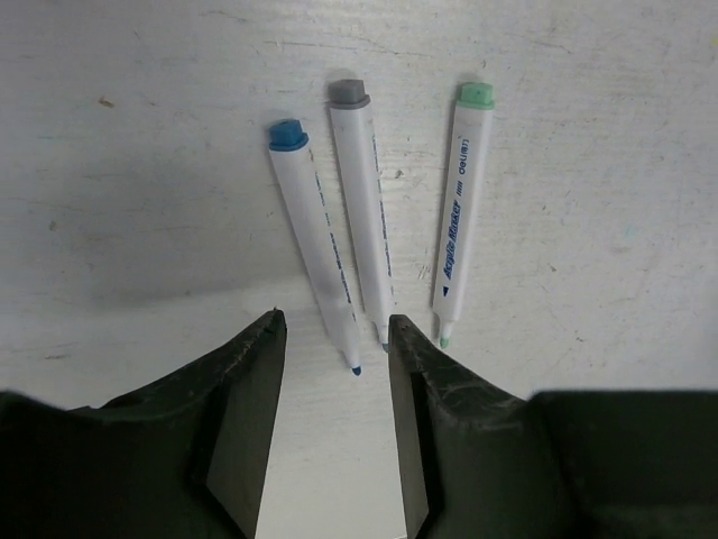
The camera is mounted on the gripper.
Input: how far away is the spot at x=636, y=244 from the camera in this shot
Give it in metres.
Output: I'd say 0.210m.
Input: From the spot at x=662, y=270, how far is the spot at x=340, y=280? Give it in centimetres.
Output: Somewhere around 17.5cm.
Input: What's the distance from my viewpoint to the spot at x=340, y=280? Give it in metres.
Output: Maybe 0.166m.
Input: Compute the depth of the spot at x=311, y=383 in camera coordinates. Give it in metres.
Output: Roughly 0.200m.
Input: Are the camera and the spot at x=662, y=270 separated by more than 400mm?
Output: Nope.
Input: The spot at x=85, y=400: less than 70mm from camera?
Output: Nope.
